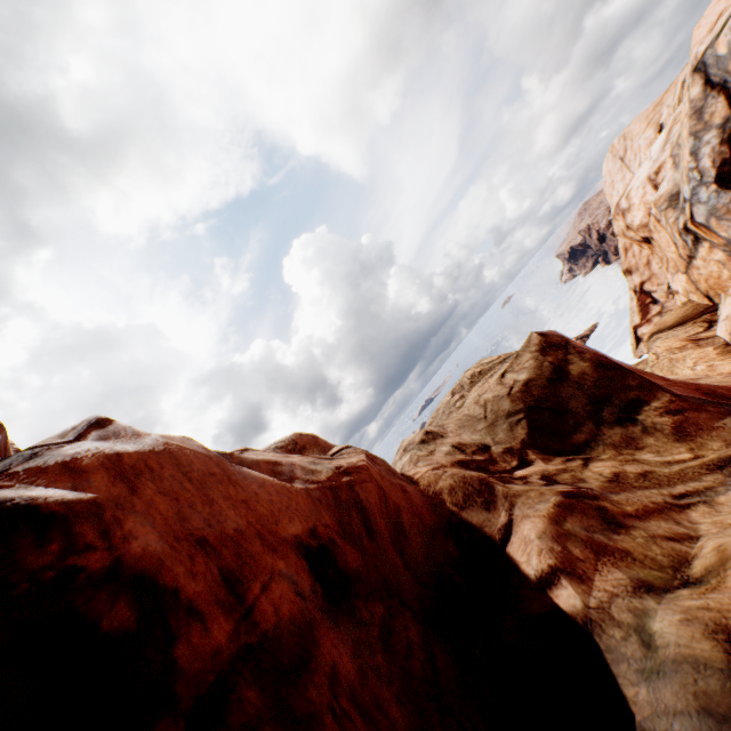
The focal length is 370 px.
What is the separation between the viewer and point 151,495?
3629mm

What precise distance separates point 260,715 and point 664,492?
6798mm

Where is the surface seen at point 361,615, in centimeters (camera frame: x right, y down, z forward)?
(-5, 311, 455)

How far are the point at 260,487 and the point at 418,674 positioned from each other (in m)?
3.03

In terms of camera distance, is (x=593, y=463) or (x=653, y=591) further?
(x=593, y=463)

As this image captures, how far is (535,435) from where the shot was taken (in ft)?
31.0

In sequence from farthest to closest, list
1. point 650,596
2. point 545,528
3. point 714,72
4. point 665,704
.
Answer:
1. point 714,72
2. point 545,528
3. point 650,596
4. point 665,704

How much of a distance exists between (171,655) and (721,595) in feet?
16.1

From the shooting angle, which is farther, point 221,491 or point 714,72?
point 714,72

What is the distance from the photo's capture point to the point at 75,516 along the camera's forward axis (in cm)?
292

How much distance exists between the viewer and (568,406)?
371 inches

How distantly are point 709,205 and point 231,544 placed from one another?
88.0 ft

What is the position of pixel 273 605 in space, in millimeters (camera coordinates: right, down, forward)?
(-904, 2364, 3594)

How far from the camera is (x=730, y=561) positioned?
3.83 m

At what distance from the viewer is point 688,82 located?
1891 centimetres

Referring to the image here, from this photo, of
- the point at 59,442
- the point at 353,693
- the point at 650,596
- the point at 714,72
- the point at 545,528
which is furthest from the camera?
the point at 714,72

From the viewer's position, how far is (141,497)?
3508 mm

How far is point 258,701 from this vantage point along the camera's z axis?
2.75 meters

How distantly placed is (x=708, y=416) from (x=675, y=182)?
24251 mm

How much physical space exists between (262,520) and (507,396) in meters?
8.32

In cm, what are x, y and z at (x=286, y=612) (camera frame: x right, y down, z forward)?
(-79, 245, 362)

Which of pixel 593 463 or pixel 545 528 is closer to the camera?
pixel 545 528

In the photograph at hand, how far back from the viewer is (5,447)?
6.41 meters
